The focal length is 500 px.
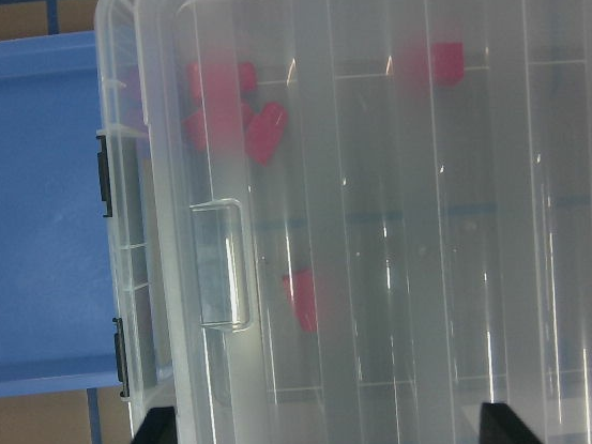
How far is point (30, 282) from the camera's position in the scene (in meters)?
0.48

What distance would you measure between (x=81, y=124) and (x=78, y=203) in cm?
7.6

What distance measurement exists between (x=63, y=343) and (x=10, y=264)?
0.09m

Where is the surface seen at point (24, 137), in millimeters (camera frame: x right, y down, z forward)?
(-262, -82, 476)

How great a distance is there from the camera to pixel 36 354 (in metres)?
0.49

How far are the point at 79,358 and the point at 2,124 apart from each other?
240 mm

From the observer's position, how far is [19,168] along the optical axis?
0.48 metres

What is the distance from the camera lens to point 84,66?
18.51 inches

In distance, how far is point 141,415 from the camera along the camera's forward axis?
30.6 centimetres

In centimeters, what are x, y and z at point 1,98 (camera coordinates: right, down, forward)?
(-28.2, -11.8, 47.4)

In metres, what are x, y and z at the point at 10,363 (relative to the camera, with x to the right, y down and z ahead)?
(-0.285, 0.141, 0.485)

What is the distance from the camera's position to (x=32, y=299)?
1.585 ft

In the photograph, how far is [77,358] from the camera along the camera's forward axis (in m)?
0.48

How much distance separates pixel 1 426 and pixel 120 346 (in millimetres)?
292

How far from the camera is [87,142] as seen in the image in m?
0.48

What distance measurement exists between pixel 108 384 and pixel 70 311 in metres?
0.08

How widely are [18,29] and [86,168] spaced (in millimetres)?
146

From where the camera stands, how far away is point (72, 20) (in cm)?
47.5
